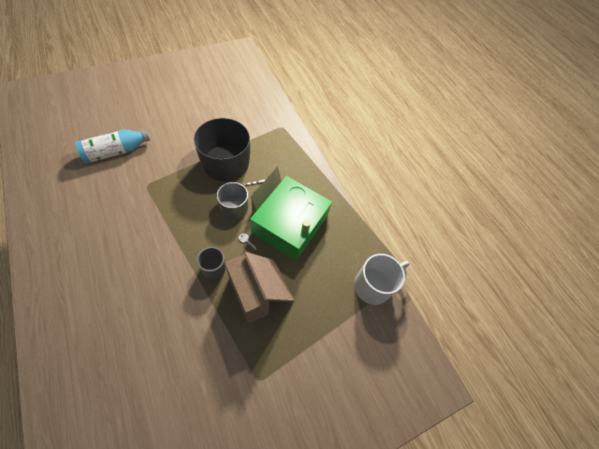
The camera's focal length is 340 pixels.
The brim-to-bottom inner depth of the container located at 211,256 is 49 millimeters.
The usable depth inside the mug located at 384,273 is 84 millimeters.
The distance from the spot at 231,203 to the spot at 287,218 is 179 millimeters.
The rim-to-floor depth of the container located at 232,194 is 55 millimeters.
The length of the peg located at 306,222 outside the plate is 28 millimeters.
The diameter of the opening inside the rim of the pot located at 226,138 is 141 millimeters.
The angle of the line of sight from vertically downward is 29°.
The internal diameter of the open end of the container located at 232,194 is 73 millimeters.
